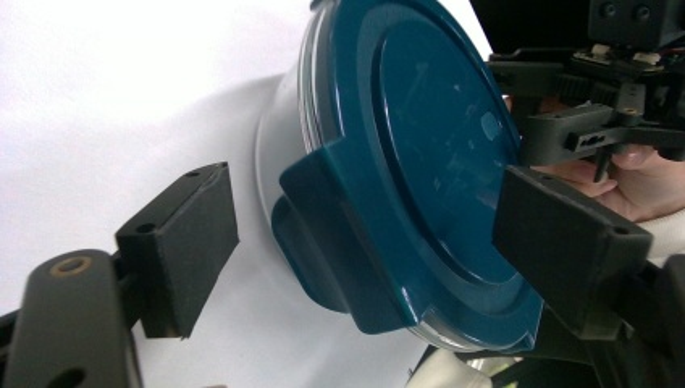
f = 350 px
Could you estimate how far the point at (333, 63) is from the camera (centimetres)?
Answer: ~9.7 cm
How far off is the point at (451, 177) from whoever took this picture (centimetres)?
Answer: ~12.2 cm
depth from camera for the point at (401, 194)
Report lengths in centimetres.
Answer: ~10.0 cm
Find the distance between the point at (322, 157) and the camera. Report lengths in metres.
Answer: ~0.084 m
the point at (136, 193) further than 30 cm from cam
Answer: no
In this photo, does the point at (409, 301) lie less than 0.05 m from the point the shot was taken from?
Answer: no
